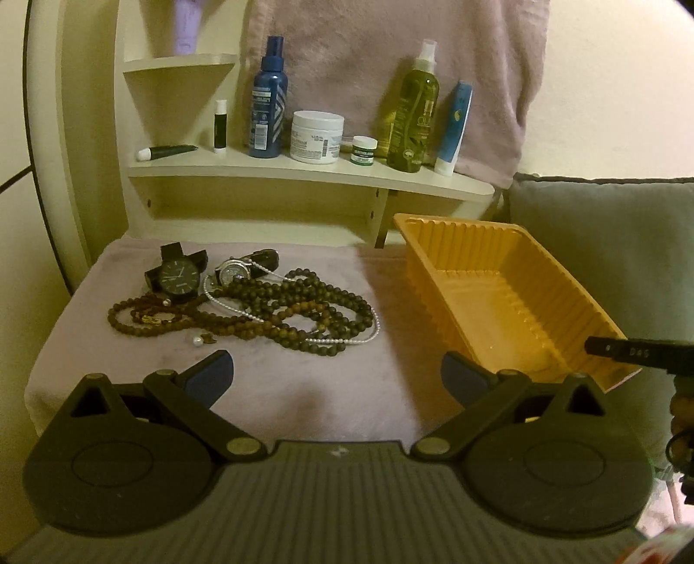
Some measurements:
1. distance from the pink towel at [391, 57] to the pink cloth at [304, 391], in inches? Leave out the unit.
15.5
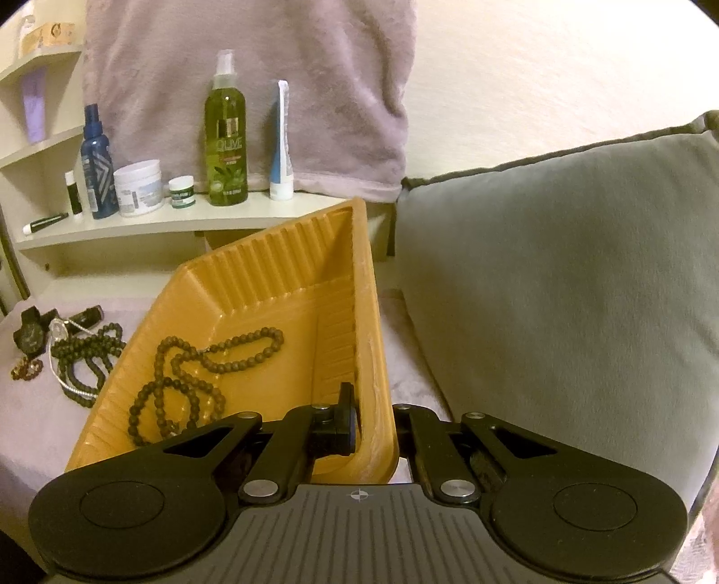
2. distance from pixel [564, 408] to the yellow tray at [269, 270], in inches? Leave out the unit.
10.1
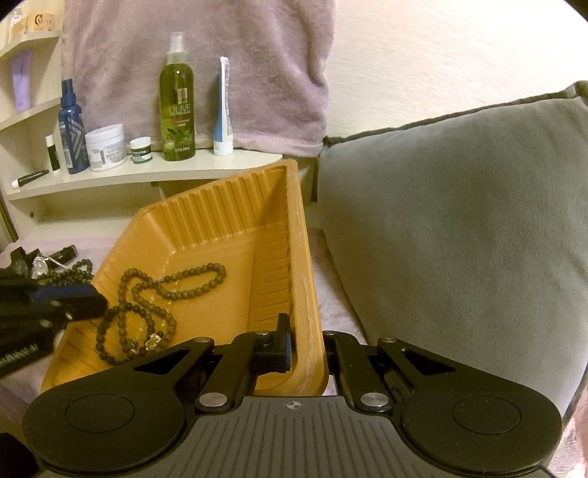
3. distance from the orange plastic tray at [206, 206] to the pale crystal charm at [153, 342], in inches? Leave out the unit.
6.8
